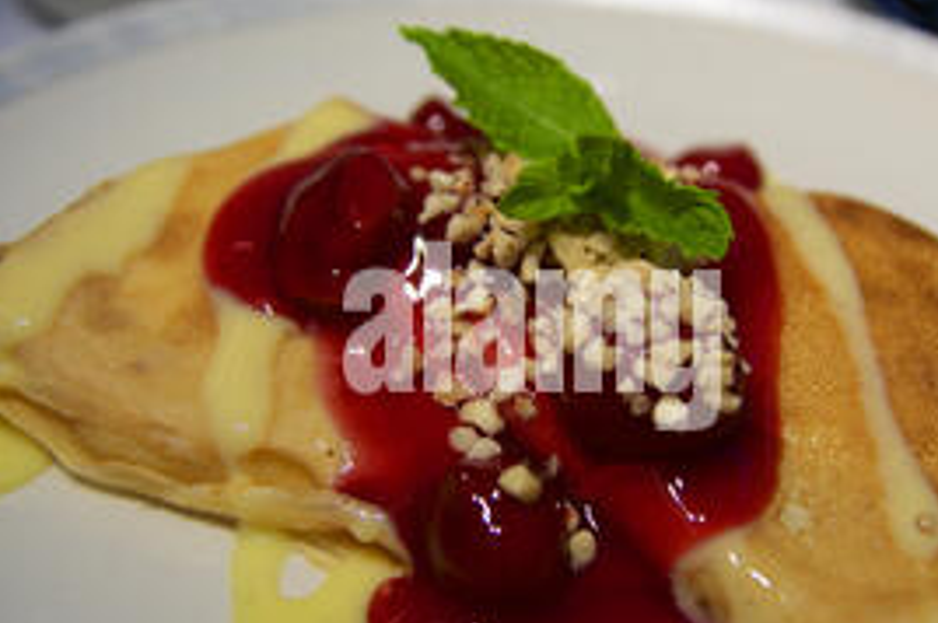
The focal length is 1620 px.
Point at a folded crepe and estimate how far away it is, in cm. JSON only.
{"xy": [764, 586], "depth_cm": 20.0}
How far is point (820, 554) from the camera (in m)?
0.204
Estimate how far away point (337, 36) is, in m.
0.290
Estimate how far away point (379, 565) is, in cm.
21.4
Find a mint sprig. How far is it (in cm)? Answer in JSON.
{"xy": [568, 145], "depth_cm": 22.7}
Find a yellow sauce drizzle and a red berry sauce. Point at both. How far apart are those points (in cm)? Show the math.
Yellow sauce drizzle: at (887, 435), depth ~ 21.5 cm
Red berry sauce: at (456, 509), depth ~ 20.2 cm
Offset across the image ~ 5.7 cm
Depth offset = 21.5 - 20.2 = 1.3 cm
Distance = sqrt(offset across the image**2 + depth offset**2) = sqrt(5.7**2 + 1.3**2) = 5.8 cm
